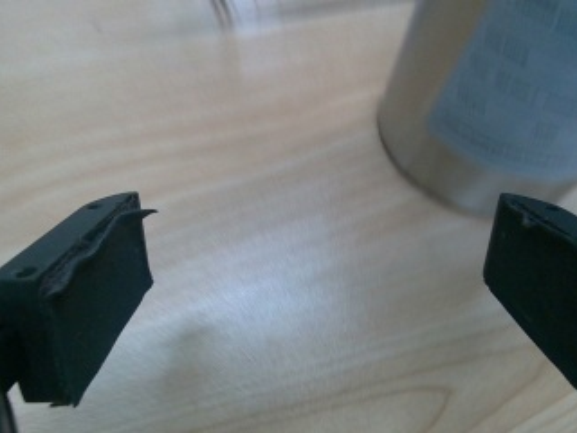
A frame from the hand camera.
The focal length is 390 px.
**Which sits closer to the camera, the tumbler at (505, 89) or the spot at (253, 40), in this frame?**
tumbler at (505, 89)

